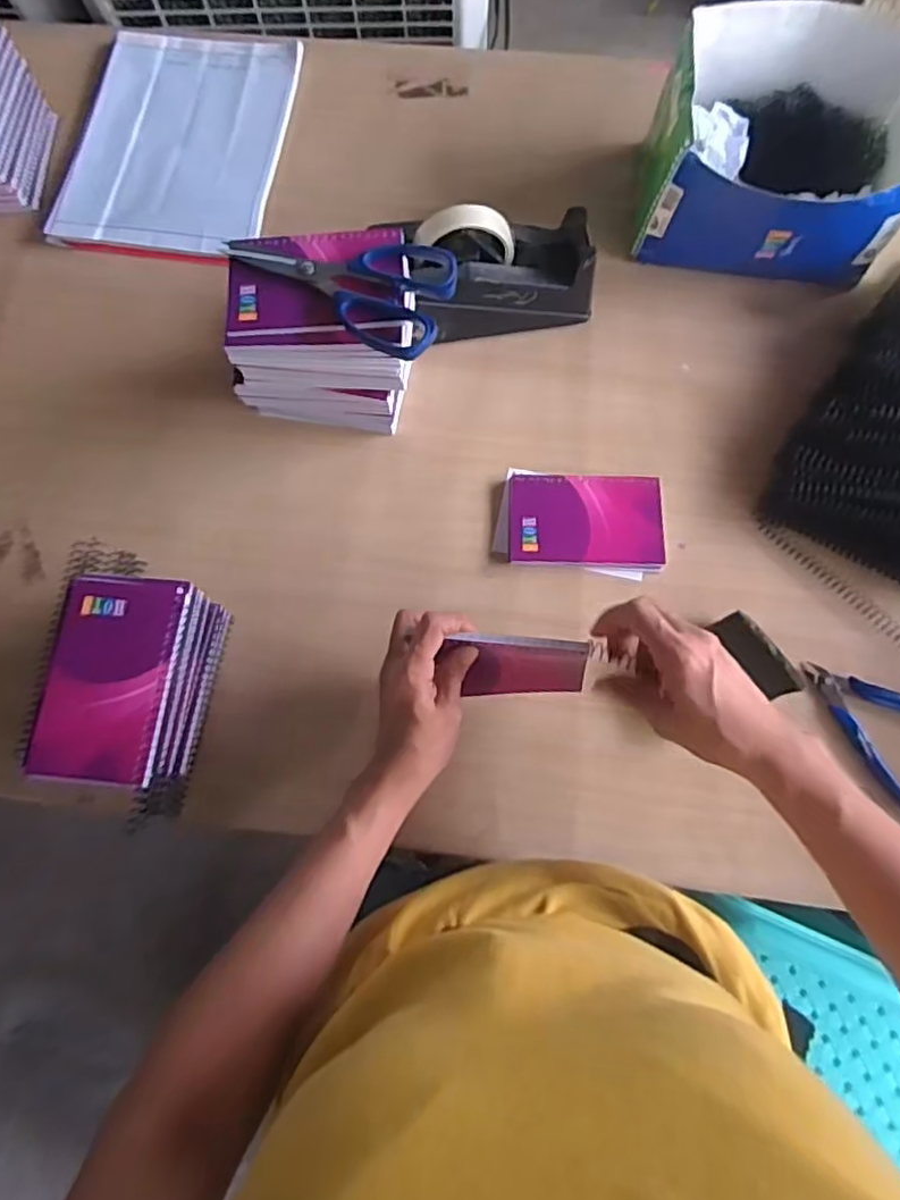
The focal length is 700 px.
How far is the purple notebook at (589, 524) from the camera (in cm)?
60.2
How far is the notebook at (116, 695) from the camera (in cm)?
48.4
